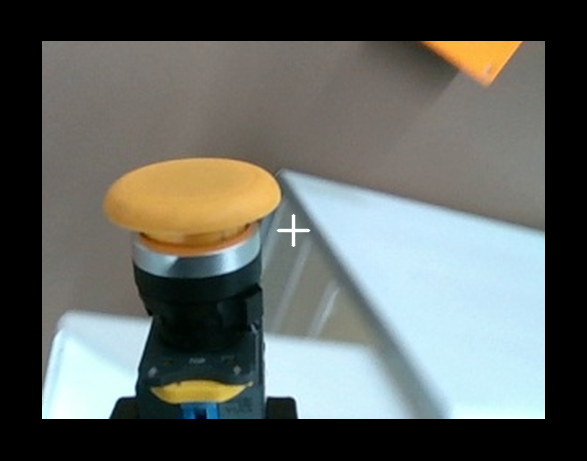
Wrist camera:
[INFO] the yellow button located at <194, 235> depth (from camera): 138 millimeters
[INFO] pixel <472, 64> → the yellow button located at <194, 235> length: 345 millimeters
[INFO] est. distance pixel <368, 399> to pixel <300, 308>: 148 millimeters
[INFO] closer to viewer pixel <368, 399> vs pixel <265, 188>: pixel <265, 188>
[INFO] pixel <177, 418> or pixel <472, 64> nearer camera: pixel <177, 418>
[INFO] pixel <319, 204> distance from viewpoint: 450 millimeters
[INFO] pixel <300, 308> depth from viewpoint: 427 millimeters
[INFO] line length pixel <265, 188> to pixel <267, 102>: 336 millimeters
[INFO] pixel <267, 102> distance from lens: 471 millimeters
